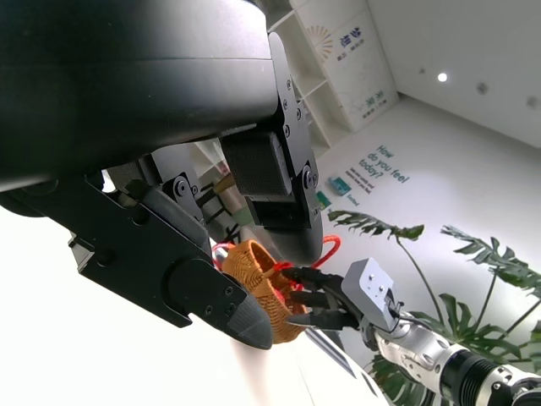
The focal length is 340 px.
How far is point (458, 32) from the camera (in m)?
2.98
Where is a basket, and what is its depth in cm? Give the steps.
Location: (248, 262)
Edges: (235, 246), (297, 335)
Size in the image = √((297 - 235)² + (335 - 246)²) = 108 px
Physical size ≈ 17.7 cm
Depth = focal length × physical size / size in the image = 340 × 17.7 / 108 = 55.7 cm
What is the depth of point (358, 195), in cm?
368.6
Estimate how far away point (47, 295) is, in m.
0.27
